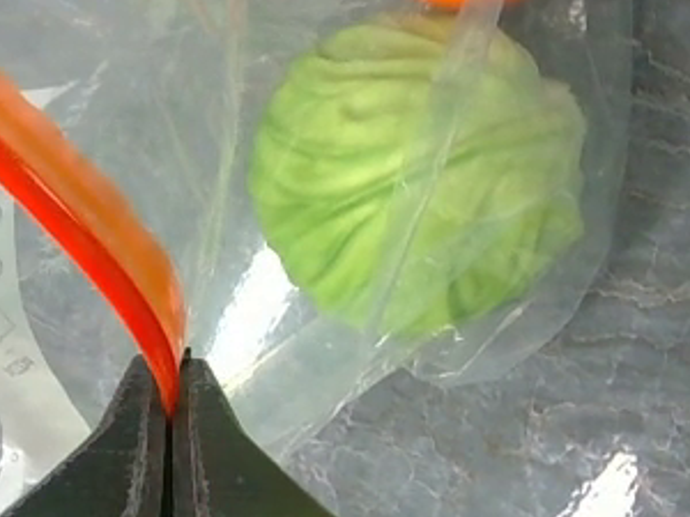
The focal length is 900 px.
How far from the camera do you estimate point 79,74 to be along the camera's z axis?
14.48 inches

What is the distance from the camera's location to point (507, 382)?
33.9 cm

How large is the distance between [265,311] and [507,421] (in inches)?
3.80

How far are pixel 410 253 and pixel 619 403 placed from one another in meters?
0.12

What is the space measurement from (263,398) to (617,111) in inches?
6.45

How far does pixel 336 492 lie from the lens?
366 mm

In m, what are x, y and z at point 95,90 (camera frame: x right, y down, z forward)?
(-0.104, -0.071, 0.366)

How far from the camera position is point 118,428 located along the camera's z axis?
0.11 meters

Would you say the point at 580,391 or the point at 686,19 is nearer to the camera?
the point at 686,19

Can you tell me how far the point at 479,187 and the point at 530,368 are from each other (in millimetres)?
105

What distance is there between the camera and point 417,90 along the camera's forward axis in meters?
0.25

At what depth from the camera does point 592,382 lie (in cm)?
33.0

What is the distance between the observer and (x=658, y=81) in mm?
310

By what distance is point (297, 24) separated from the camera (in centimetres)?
33.2

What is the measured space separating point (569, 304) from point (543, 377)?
0.093ft

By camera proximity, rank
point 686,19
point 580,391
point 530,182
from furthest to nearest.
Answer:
point 580,391, point 686,19, point 530,182

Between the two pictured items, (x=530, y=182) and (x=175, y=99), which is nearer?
(x=530, y=182)

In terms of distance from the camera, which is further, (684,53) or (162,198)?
(162,198)

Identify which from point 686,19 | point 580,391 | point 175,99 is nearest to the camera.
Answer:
point 686,19

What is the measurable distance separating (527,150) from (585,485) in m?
0.14

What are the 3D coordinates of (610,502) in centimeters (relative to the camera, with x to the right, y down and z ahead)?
(9.1, 8.5, 33.4)

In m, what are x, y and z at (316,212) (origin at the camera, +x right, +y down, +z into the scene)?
(-0.009, -0.013, 0.258)

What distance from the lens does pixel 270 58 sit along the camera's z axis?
337mm
